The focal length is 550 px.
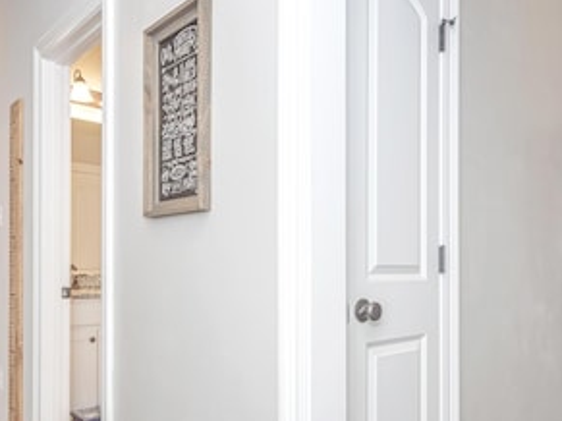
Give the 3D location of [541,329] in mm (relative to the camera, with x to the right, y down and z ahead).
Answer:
(1192, 542, 2372)

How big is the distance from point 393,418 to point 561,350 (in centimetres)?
139

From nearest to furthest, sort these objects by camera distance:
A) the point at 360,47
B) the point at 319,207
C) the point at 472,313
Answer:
the point at 319,207 < the point at 360,47 < the point at 472,313

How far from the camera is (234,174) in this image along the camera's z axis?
1.45m

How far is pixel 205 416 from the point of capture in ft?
4.90

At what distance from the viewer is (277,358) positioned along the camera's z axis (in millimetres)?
1264

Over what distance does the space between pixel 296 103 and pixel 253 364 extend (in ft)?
2.09

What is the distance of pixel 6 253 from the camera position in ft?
10.3

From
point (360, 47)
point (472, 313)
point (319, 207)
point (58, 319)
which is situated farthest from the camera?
point (58, 319)

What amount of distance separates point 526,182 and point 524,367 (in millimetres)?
800

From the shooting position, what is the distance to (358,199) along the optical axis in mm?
1549

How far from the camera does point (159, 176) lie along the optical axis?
176cm

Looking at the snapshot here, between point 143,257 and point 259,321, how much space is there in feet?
2.19

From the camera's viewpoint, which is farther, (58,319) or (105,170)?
(58,319)

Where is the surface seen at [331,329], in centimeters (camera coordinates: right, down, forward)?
(12, 29, 128)

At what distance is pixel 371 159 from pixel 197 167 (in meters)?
0.50

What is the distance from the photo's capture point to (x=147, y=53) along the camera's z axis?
6.12 feet

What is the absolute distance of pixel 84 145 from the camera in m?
4.45

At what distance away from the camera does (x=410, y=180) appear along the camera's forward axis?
1.73 meters

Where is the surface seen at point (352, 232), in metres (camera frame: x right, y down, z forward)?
(0.20, 0.07, 1.52)

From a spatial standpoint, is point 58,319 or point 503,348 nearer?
point 503,348

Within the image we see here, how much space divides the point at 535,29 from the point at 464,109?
0.84 meters

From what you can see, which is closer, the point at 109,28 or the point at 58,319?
the point at 109,28
